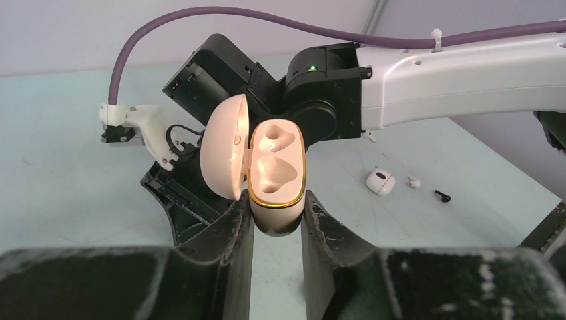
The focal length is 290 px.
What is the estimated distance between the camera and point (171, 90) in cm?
23.1

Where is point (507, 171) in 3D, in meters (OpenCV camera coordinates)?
(0.520, 0.024, 0.663)

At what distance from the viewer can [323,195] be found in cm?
48.3

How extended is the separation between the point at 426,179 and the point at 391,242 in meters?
0.20

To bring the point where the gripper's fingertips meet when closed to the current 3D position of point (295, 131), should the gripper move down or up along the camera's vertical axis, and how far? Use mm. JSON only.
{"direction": "up", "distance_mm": 30}

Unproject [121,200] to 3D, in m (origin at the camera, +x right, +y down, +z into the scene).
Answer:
(-0.226, 0.055, 0.394)

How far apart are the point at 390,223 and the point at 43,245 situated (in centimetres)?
47.8

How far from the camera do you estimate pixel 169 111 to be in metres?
0.55

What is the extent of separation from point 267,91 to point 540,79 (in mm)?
205

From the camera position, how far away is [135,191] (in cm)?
40.8

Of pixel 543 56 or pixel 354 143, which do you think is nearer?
pixel 543 56

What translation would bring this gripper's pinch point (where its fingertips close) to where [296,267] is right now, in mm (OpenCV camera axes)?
(17, 125, 233)

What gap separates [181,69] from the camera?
0.741ft

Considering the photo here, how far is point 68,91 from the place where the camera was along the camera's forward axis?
0.52 meters

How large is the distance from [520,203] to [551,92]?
0.50 m

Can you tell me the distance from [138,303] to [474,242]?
1.902 feet

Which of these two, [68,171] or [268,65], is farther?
[268,65]

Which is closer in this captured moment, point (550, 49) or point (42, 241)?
point (550, 49)

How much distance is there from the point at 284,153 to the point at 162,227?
325mm

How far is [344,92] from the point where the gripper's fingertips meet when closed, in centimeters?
10.8

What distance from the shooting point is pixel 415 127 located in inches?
27.94

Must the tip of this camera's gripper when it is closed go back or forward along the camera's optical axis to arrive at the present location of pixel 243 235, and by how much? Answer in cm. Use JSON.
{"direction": "back", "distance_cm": 6.1}

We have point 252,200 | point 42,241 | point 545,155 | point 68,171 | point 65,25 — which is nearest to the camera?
point 252,200

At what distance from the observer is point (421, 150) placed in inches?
25.32

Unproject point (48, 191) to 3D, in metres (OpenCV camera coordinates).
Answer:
(-0.317, 0.040, 0.380)

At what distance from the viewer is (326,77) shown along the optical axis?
0.713ft

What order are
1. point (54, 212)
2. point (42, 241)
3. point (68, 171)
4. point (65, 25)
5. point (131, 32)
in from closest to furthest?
1. point (42, 241)
2. point (54, 212)
3. point (68, 171)
4. point (65, 25)
5. point (131, 32)
